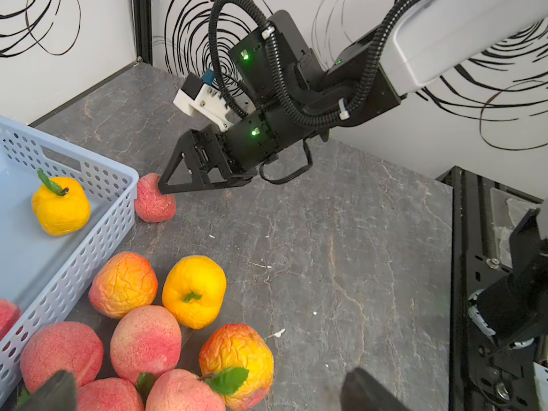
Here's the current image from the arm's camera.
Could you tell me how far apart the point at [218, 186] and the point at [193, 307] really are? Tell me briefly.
approx 0.149 metres
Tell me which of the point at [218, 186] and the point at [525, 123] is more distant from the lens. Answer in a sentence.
The farther one is the point at [525, 123].
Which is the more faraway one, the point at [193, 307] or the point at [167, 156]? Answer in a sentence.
The point at [167, 156] is the farther one.
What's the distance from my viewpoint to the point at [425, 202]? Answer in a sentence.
It's about 0.613 metres away.
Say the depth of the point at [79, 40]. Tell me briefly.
Around 0.576 metres.
